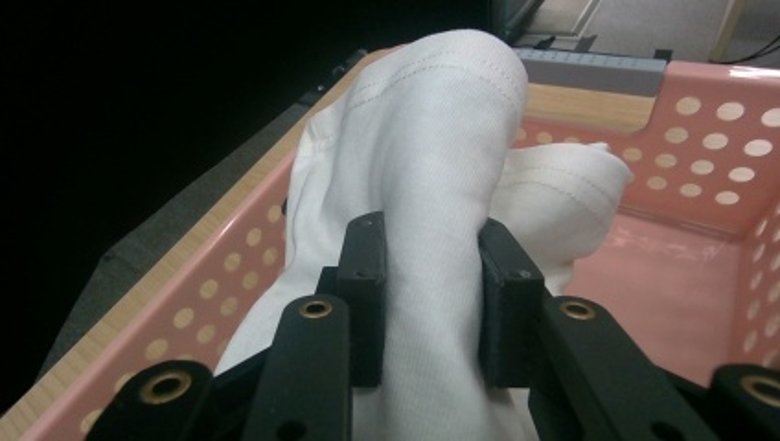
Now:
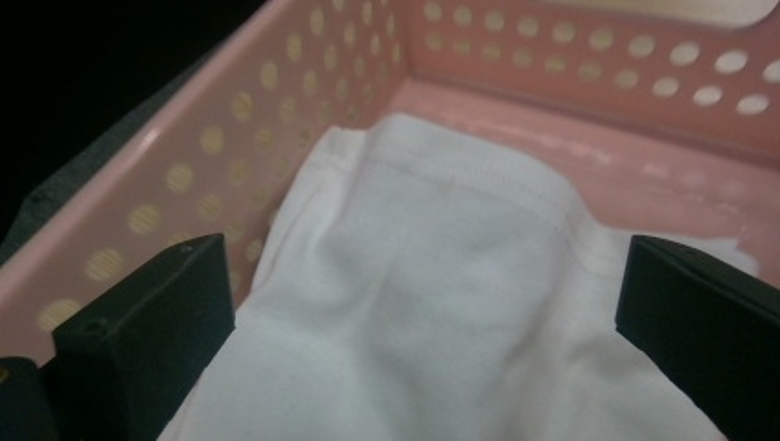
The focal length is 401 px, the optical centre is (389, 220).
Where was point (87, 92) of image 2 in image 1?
[159, 166]
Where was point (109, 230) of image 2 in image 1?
[214, 266]
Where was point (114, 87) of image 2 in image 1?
[182, 161]
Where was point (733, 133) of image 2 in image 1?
[650, 203]
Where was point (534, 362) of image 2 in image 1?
hidden
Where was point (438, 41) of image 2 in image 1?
hidden
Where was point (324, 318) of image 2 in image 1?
hidden
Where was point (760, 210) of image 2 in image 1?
[669, 260]
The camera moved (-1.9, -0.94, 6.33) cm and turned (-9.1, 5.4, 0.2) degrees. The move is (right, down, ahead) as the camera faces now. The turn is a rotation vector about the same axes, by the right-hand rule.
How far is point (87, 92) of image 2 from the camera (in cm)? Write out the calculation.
In image 1: (159, 166)
Lens distortion: small
Corrected for the turn = (159, 166) rotated by (9.1, -5.4, -0.2) degrees = (96, 94)
Shift in x = 96 - 87 = 9 px, too small to triangulate
Estimated depth ≈ 112.3 cm
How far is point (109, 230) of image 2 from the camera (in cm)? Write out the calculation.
In image 1: (214, 266)
Lens distortion: small
Corrected for the turn = (214, 266) rotated by (9.1, -5.4, -0.2) degrees = (168, 203)
Shift in x = 168 - 109 = 59 px
Pixels from centre = 168 - 389 = -221 px
Depth = (focal length · move right - pixels from centre · move ahead) / shift = (401 · (-1.9) - (-221) · 6.33) / 59 = (-761.9 - (-1398.93)) / 59 = 637.03 / 59 = 10.8 cm
